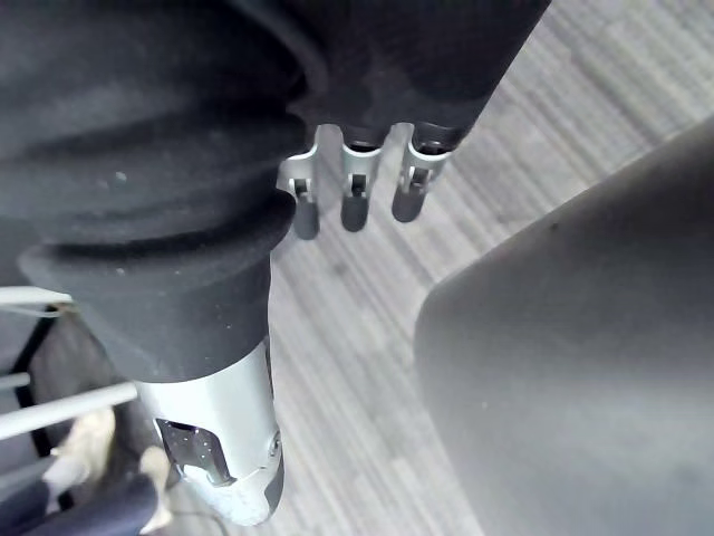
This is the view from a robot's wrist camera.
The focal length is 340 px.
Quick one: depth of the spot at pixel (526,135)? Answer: 56.6 centimetres
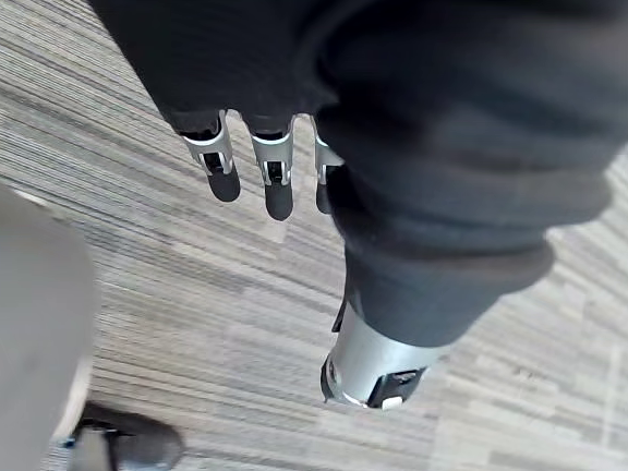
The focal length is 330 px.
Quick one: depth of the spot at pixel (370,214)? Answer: 7.2 centimetres
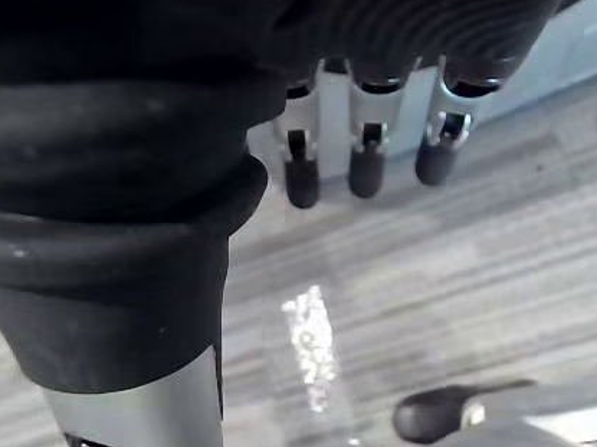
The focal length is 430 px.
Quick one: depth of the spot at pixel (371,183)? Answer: 19.8 centimetres
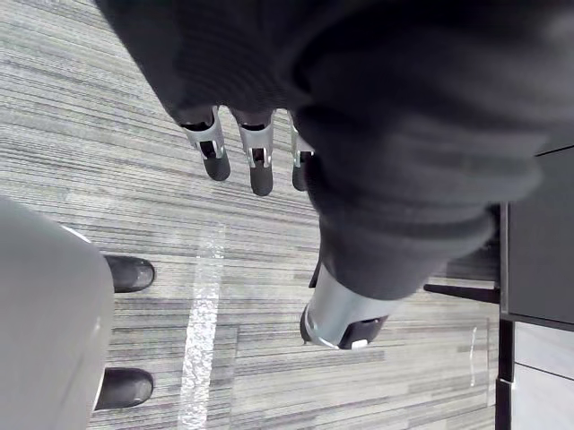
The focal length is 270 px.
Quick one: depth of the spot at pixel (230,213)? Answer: 65.7 centimetres
